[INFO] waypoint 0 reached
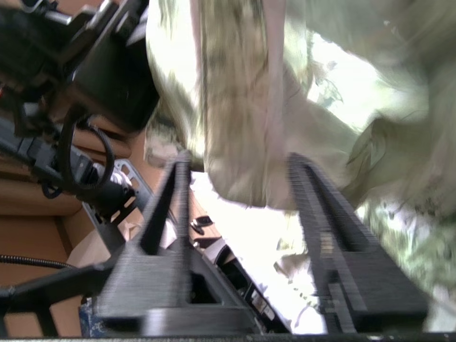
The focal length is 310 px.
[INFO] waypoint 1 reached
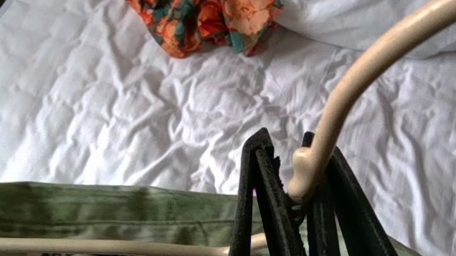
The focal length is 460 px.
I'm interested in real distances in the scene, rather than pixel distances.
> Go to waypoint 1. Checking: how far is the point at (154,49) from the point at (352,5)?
38 cm or so.
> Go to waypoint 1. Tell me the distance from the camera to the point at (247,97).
The depth is 86 cm.
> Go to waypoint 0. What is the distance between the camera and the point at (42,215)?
It's about 173 cm away.
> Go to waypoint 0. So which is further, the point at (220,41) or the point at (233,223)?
Looks like the point at (233,223).
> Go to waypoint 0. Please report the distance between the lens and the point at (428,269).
Approximately 39 cm.
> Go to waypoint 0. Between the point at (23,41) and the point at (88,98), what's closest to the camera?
The closer one is the point at (88,98).
